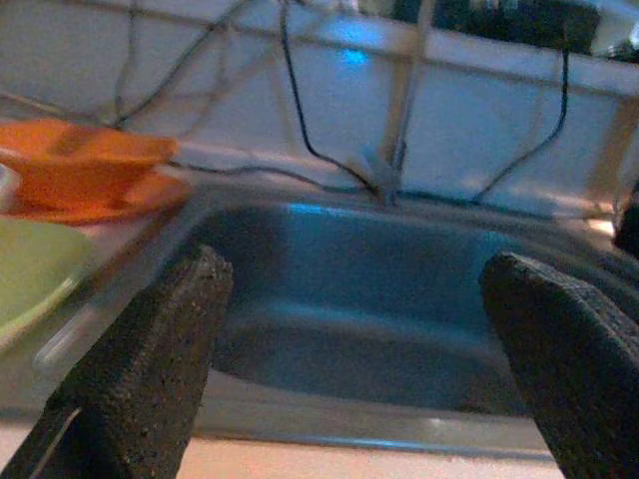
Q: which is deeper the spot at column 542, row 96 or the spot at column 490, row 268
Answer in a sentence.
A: I think the spot at column 542, row 96.
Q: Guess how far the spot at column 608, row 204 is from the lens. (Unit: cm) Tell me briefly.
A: Somewhere near 61.1 cm.
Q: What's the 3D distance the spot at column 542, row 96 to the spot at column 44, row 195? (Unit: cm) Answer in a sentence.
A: My estimate is 59.6 cm.
